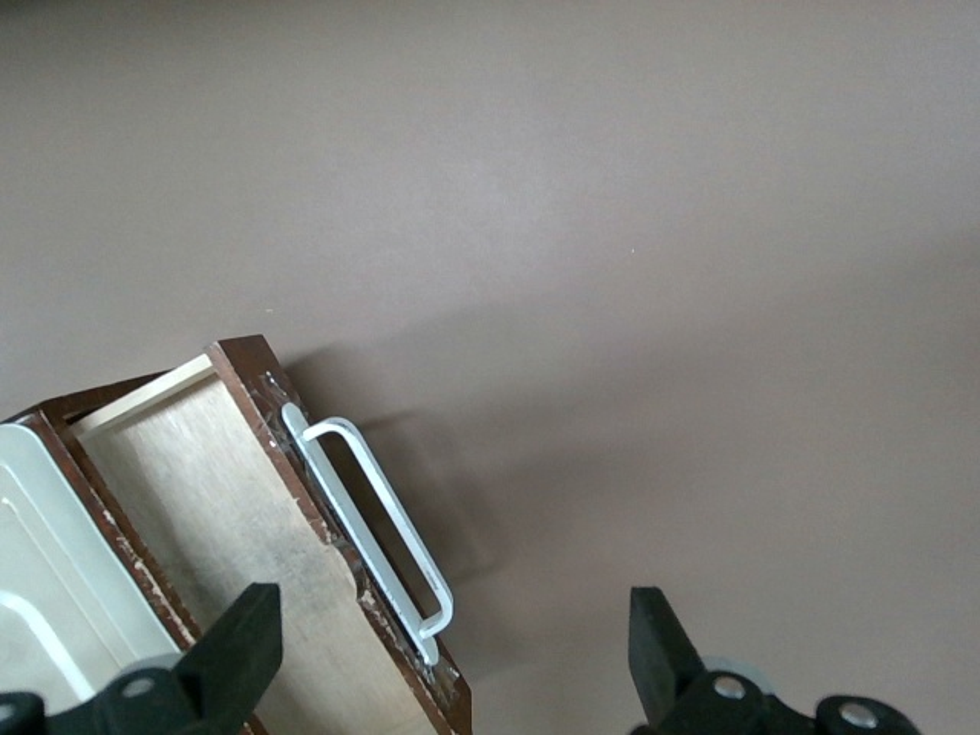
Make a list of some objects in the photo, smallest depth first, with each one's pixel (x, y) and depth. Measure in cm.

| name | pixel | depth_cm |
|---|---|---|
| white plastic tray | [72, 616] | 36.3 |
| brown wooden drawer | [192, 473] | 40.7 |

